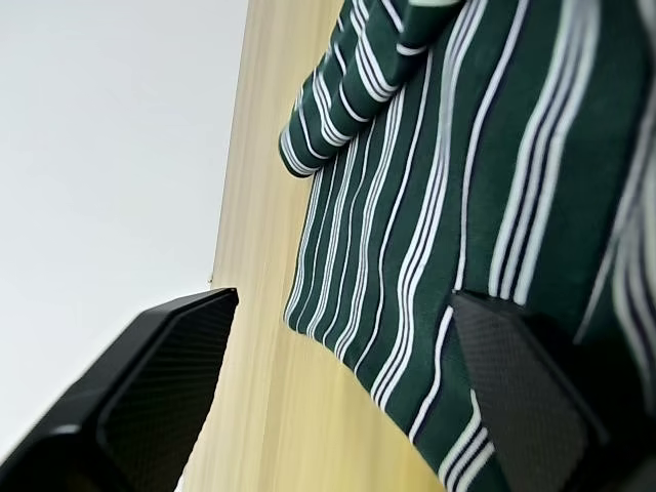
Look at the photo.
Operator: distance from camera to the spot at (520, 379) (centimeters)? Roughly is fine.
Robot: around 6 centimetres
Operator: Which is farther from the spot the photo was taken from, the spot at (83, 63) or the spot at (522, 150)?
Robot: the spot at (83, 63)
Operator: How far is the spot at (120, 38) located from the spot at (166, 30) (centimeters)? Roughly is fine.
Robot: around 8 centimetres
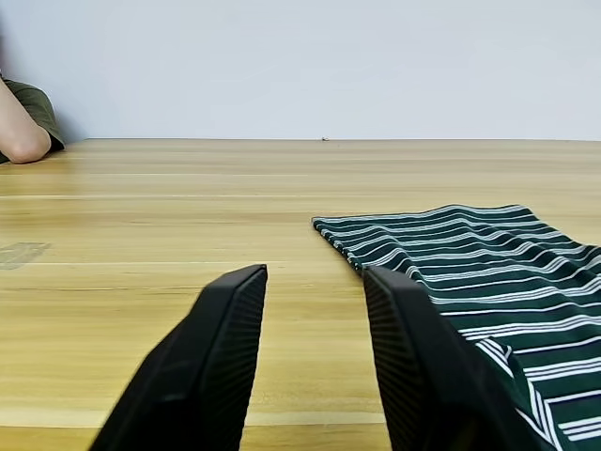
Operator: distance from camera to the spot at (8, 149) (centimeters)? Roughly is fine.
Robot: around 54 centimetres
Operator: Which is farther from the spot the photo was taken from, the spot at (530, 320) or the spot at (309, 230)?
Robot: the spot at (309, 230)
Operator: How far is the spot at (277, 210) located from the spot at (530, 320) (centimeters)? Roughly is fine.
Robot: around 28 centimetres
